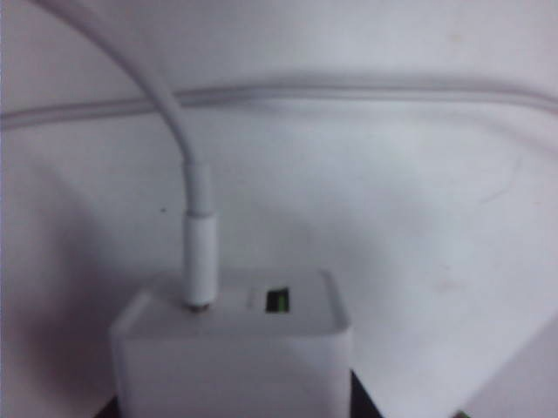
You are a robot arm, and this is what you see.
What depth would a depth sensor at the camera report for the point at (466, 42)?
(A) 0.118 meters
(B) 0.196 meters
(A)

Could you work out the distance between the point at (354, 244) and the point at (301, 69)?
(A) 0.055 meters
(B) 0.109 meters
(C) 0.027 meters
(A)

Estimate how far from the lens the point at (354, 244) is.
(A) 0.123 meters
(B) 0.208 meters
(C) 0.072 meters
(A)

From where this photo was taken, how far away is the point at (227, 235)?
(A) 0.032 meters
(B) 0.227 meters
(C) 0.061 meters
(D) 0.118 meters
(D)

